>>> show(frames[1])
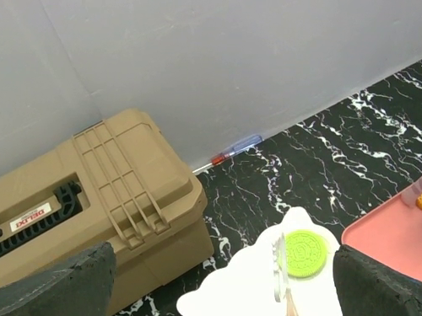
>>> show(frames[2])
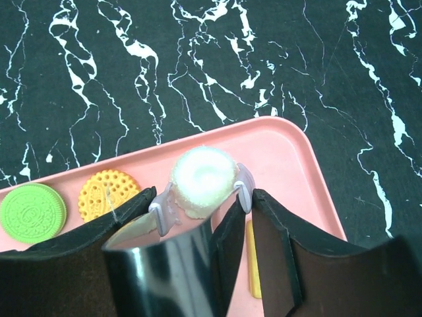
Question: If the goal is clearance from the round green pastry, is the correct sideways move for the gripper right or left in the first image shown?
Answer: Left.

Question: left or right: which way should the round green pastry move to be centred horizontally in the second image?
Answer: Right.

